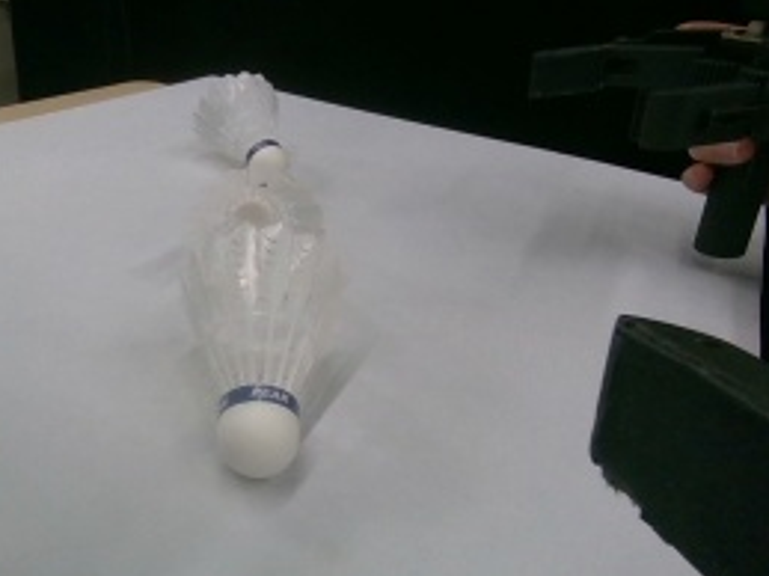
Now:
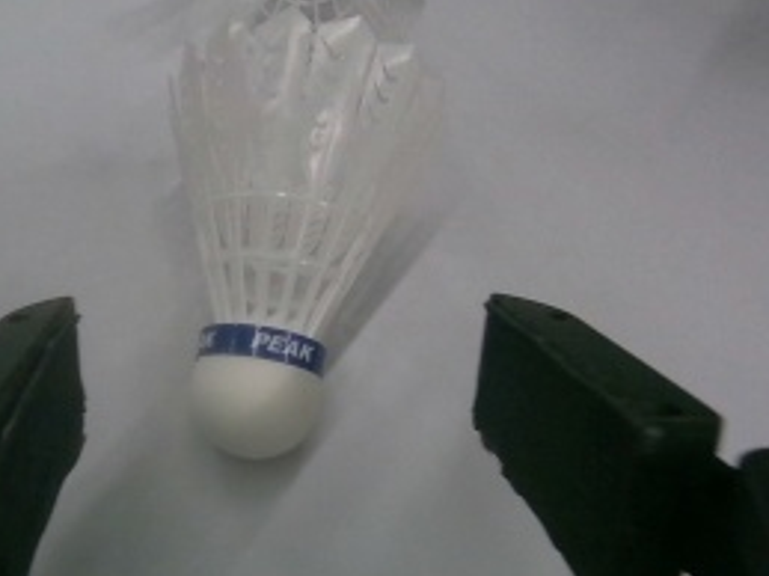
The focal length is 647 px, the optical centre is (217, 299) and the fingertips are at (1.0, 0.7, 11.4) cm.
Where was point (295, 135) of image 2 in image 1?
[258, 283]
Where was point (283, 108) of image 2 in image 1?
[249, 272]
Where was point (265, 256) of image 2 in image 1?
[251, 349]
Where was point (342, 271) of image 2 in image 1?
[299, 354]
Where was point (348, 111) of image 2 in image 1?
[284, 268]
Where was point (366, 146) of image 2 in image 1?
[299, 284]
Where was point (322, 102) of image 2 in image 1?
[270, 265]
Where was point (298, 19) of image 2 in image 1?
[250, 228]
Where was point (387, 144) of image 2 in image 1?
[311, 283]
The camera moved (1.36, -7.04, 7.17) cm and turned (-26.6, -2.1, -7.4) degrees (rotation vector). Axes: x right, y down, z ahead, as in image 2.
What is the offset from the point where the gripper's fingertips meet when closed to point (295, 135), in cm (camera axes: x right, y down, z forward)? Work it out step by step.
Same point in image 1: (258, 283)
Lens distortion: small
Corrected for the turn = (258, 283) rotated by (26.6, 2.1, 7.4) degrees = (313, -37)
Disparity in y = -37 - 135 = -172 px
Pixels from centre = -37 - 299 = -336 px
Depth = (focal length * move down - pixels from centre * move ahead) / disparity = (647 * (-7.04) - (-336) * 7.17) / (-172) = (-4554.88 - (-2409.12)) / (-172) = -2145.76 / (-172) = 12.5 cm
Right of the camera = (x - centre x) * depth / focal length = (295 - 217) * 12.5 / 647 = 1.5 cm
Down from the camera = (y - centre y) * depth / focal length = (135 - 299) * 12.5 / 647 = -3.2 cm
From the fingertips = (right, down, depth) - fingertips = (1.5, -3.2, 12.5) - (1.0, 0.7, 11.4) = (0.5, -3.9, 1.1) cm
Between the fingers? no
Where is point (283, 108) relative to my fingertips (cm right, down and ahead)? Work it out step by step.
Same point in image 1: (249, 272)
Lens distortion: small
Corrected for the turn = (249, 272) rotated by (26.6, 2.1, 7.4) degrees = (305, -52)
Disparity in y = -52 - 108 = -160 px
Pixels from centre = -52 - 299 = -351 px
Depth = (focal length * move down - pixels from centre * move ahead) / disparity = (647 * (-7.04) - (-351) * 7.17) / (-160) = (-4554.88 - (-2516.67)) / (-160) = -2038.21 / (-160) = 12.7 cm
Right of the camera = (x - centre x) * depth / focal length = (283 - 217) * 12.7 / 647 = 1.3 cm
Down from the camera = (y - centre y) * depth / focal length = (108 - 299) * 12.7 / 647 = -3.7 cm
From the fingertips = (right, down, depth) - fingertips = (1.3, -3.7, 12.7) - (1.0, 0.7, 11.4) = (0.3, -4.4, 1.3) cm
Between the fingers? no
